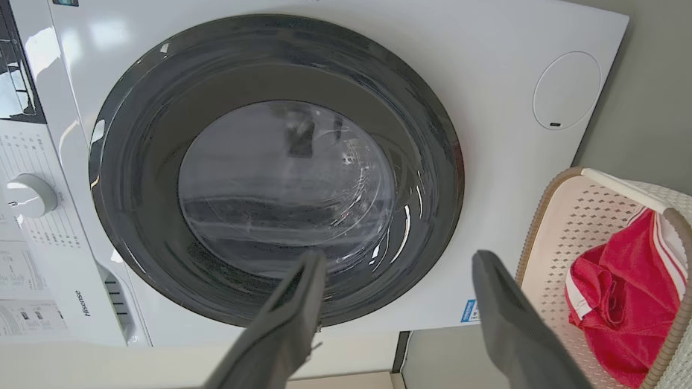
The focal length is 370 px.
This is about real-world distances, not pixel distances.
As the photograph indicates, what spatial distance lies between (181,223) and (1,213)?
0.822 ft

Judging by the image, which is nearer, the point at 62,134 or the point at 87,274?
the point at 62,134

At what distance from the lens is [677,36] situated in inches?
15.69

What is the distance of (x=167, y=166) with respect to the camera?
1.660 feet

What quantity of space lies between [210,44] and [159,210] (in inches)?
9.95

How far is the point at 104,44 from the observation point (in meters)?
0.425

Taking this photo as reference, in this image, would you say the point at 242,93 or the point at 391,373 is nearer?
the point at 242,93

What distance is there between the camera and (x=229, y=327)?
0.640 m

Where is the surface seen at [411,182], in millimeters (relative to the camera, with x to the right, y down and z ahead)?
(96, -17, 528)

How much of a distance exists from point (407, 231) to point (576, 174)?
25.4 centimetres

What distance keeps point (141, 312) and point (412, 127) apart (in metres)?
0.513

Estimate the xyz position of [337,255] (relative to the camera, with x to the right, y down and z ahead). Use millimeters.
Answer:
(-13, 102, 617)

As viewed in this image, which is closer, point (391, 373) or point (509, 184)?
point (509, 184)

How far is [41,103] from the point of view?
0.453 meters

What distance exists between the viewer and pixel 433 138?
0.477m

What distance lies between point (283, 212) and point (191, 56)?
26.4 cm

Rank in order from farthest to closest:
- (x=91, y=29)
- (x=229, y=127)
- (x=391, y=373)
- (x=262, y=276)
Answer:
1. (x=391, y=373)
2. (x=262, y=276)
3. (x=229, y=127)
4. (x=91, y=29)

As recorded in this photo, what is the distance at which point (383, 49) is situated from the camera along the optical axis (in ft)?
1.352

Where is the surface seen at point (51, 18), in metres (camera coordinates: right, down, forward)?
(-0.303, -0.182, 0.410)

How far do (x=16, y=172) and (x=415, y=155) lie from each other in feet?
1.645

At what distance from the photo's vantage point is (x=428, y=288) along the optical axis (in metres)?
0.662

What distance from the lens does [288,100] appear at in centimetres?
45.7

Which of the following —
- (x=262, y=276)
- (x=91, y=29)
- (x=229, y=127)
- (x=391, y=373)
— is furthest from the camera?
(x=391, y=373)
